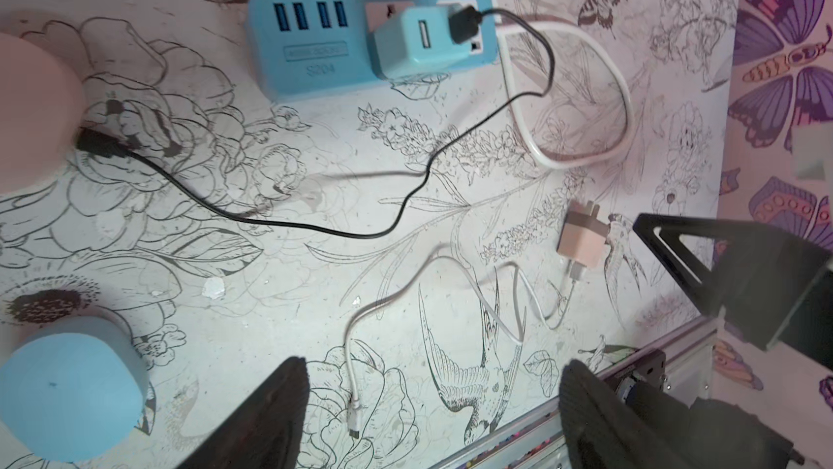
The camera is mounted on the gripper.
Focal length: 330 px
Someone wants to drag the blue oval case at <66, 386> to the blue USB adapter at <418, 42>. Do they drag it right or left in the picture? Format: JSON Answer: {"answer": "right"}
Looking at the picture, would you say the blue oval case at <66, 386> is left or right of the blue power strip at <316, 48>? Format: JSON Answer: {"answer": "left"}
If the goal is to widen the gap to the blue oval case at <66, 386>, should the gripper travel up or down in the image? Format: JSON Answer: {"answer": "up"}
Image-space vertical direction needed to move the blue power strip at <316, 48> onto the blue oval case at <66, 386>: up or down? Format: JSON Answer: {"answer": "down"}
